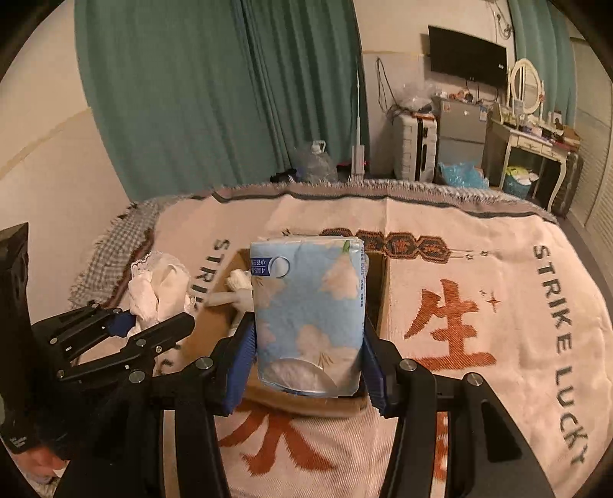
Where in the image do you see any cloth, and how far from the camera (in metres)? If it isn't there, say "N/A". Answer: [159, 289], 0.15 meters
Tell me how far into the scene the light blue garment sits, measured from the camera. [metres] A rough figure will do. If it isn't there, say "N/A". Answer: N/A
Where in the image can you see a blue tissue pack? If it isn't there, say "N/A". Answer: [308, 310]
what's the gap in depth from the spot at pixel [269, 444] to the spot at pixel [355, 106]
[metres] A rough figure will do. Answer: ~1.47 meters
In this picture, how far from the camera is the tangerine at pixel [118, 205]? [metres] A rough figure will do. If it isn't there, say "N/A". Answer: N/A
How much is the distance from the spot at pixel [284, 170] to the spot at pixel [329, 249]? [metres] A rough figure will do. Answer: ~2.32 meters
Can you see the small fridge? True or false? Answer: true
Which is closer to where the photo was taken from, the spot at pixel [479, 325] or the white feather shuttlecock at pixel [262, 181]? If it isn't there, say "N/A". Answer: N/A
